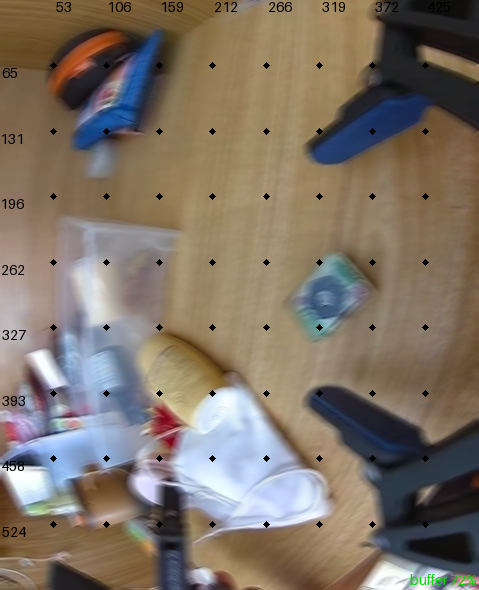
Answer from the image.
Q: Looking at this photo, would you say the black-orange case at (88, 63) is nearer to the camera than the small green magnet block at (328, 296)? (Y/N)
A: N
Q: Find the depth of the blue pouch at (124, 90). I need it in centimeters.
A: 21.1 cm
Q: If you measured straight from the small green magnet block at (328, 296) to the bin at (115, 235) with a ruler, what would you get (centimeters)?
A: 15.3 cm
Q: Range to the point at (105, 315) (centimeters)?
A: 20.0 cm
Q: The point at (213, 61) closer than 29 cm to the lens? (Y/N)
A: Y
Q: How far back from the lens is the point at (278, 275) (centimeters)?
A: 15.3 cm
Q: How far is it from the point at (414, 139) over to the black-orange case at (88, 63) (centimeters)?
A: 31.9 cm
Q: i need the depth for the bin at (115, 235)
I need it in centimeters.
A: 18.6 cm
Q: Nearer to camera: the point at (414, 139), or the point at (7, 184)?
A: the point at (414, 139)
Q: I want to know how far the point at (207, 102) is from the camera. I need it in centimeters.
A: 19.2 cm
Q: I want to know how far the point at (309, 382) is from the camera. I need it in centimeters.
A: 14.1 cm
